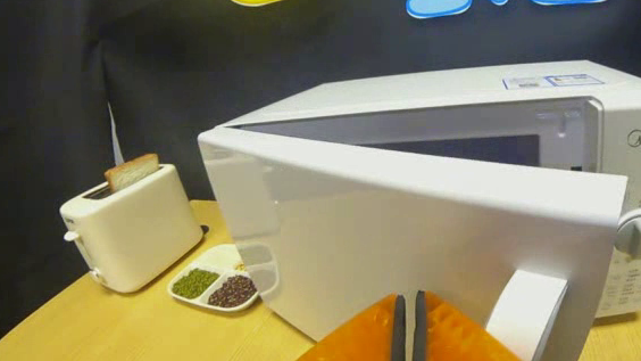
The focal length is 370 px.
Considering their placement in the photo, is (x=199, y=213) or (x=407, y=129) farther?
(x=199, y=213)

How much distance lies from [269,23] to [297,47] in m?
0.082

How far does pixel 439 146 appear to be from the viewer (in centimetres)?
25.1

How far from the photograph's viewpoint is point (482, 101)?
0.225m

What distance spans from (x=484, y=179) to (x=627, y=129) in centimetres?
14.2

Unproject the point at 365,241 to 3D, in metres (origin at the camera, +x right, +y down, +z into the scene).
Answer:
(0.021, 0.034, 0.177)

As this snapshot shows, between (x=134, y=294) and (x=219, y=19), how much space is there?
1.990ft

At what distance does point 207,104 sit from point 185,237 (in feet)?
1.099

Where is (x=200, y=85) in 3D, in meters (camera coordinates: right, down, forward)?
(-0.273, -0.225, 0.768)

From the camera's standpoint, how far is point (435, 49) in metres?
0.555

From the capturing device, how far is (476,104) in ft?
0.740

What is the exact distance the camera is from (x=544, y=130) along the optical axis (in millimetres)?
214

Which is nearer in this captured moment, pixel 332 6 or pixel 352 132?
pixel 352 132

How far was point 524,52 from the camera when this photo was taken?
485mm

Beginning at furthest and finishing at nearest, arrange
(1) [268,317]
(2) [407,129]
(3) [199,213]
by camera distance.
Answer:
1. (3) [199,213]
2. (1) [268,317]
3. (2) [407,129]

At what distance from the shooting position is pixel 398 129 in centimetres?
25.7

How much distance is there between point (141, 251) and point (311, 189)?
0.456 m

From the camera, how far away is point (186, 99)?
795 mm

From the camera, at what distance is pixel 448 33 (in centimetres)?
53.4

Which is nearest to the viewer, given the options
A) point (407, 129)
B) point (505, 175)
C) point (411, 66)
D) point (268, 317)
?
point (505, 175)

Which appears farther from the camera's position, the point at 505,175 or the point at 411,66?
the point at 411,66

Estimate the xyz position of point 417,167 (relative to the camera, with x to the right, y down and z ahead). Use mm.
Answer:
(40, -6, 151)

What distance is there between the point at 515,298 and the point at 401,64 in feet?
1.832
